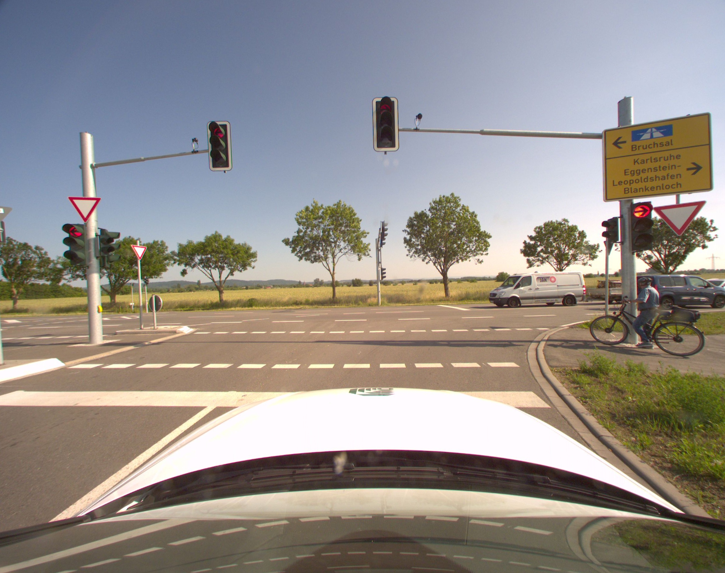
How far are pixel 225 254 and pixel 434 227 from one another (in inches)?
989

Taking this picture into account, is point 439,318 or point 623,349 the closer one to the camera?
point 623,349

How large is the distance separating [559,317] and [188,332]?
49.6 feet

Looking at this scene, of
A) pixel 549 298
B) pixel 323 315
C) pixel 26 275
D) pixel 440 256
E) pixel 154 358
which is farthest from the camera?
pixel 26 275

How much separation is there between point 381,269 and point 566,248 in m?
23.4

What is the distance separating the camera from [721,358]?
18.2 ft

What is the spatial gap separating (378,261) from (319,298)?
487 inches

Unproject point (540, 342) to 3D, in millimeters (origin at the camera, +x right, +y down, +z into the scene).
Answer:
(4295, 1423, 6745)

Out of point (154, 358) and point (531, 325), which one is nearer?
point (154, 358)

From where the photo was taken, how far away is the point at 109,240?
7.96 metres

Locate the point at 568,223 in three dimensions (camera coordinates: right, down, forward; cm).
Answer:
(2383, -719, 3221)

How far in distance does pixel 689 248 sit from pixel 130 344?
51300 millimetres

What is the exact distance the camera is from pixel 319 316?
15.3 metres

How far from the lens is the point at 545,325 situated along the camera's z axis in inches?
378

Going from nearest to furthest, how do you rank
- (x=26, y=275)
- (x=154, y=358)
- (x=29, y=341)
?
(x=154, y=358) → (x=29, y=341) → (x=26, y=275)

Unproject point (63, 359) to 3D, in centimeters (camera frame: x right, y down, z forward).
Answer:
(-647, 157, 578)

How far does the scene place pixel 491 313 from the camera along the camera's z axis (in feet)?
46.8

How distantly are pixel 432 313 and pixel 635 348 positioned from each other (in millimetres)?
9369

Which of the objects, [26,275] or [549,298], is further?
[26,275]

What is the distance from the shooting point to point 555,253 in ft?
111

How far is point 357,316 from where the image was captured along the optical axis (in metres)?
14.8

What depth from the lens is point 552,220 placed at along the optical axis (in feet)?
112

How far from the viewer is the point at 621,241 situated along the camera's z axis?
3594cm
